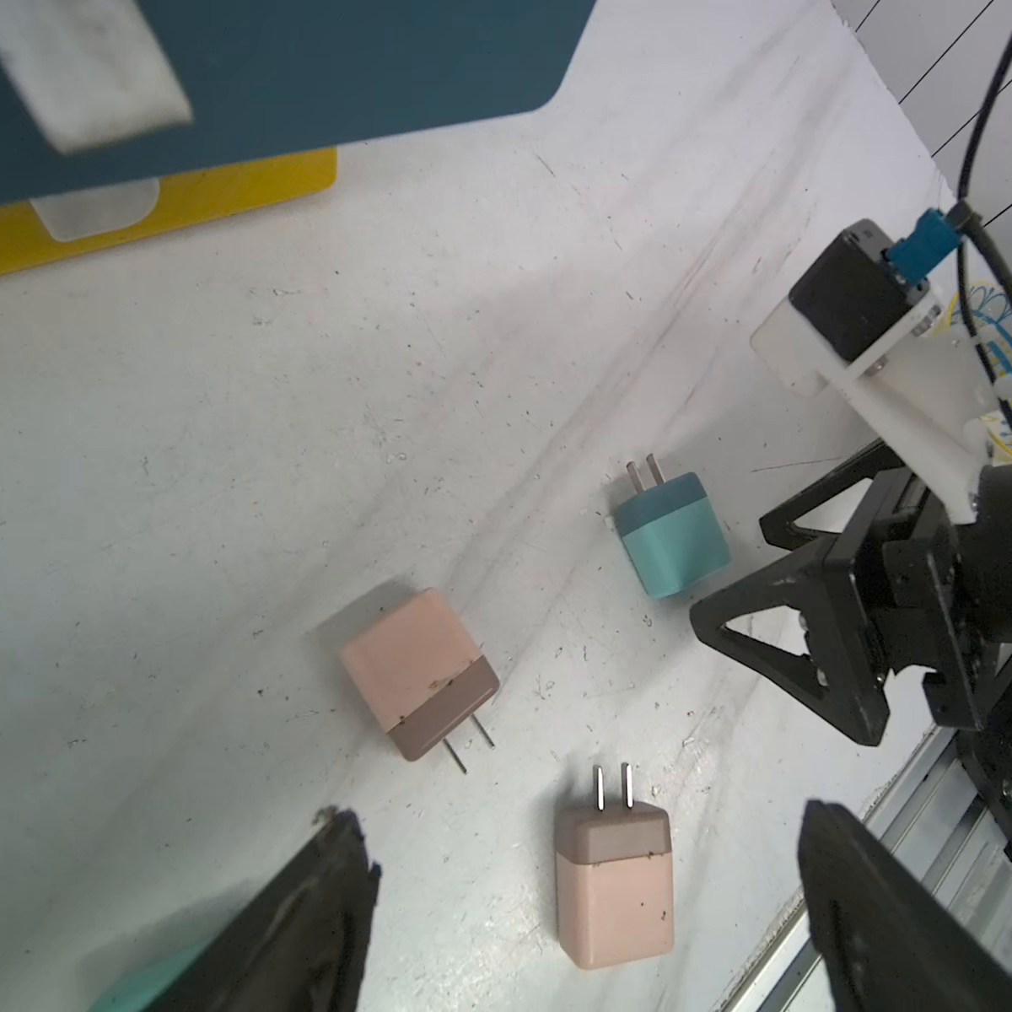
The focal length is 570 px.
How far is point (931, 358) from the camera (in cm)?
18.0
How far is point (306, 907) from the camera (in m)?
0.072
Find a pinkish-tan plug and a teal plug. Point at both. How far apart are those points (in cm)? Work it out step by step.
Pinkish-tan plug: pixel (616, 887), depth: about 20.8 cm
Teal plug: pixel (667, 524), depth: about 25.6 cm
Gap across the image: about 12.6 cm
Depth gap = 25.6 - 20.8 = 4.8 cm
Distance = sqrt(gap across the image^2 + depth gap^2) = sqrt(12.6^2 + 4.8^2) = 13.5 cm
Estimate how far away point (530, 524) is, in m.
0.259
